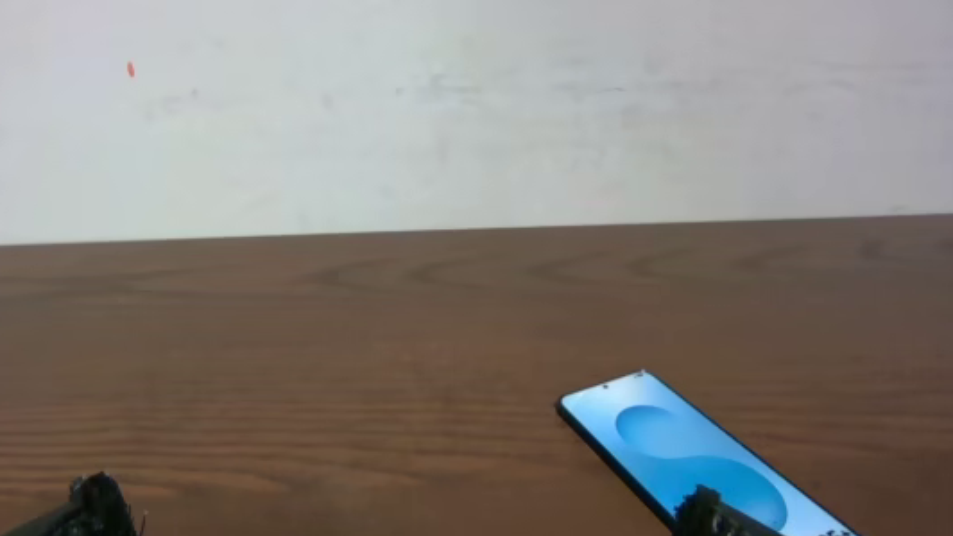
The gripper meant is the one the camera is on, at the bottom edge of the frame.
> In a straight line, how far is the phone from the fingertips?
A. 0.488 metres B. 0.282 metres
B
